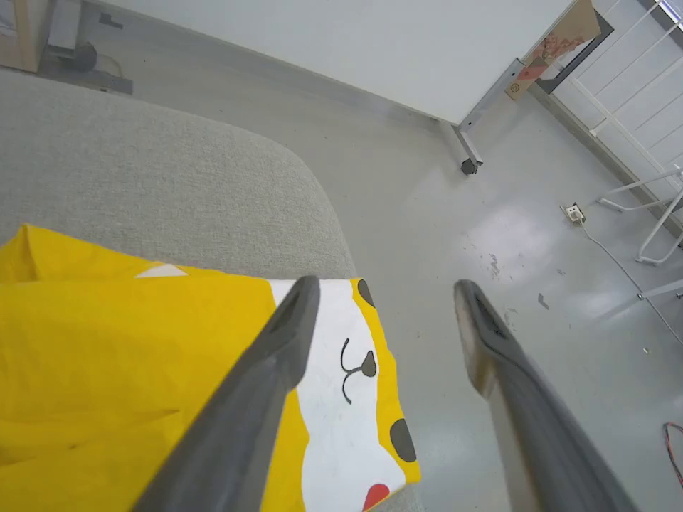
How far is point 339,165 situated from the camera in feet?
3.344

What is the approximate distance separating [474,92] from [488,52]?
13.9 centimetres

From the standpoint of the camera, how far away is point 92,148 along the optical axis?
252mm

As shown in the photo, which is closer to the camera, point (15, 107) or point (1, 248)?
point (1, 248)

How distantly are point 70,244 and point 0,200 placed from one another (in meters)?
0.051

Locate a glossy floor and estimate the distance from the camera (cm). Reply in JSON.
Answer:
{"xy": [522, 249], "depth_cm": 126.6}

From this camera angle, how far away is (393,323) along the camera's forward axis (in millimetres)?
812

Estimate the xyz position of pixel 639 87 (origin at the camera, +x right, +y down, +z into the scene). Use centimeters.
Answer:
(222.1, -126.5, 237.3)

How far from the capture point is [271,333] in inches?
3.49

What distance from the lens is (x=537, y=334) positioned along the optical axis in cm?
103.7

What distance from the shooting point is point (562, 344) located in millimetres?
1066

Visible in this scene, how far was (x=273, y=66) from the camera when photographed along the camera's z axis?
1.087 m

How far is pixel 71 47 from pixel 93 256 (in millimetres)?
708

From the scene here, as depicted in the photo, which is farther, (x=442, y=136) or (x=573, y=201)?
(x=573, y=201)

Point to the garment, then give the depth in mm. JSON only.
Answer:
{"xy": [102, 385], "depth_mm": 157}

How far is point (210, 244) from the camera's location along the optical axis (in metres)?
0.254

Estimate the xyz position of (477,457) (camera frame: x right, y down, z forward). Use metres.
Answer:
(0.288, 0.428, 0.719)

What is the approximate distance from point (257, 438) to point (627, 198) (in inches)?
118.57
